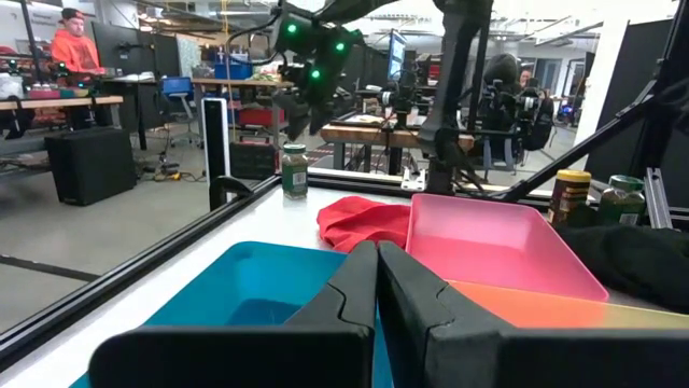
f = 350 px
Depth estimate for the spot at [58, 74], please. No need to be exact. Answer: Roughly 310 cm.
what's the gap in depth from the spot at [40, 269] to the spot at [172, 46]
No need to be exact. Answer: I'd say 233 cm.
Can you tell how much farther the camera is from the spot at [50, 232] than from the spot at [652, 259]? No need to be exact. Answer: The spot at [50, 232] is farther by 201 cm.
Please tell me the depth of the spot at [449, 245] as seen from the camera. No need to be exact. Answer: Estimated at 54 cm.
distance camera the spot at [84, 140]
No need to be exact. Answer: Estimated at 280 cm.
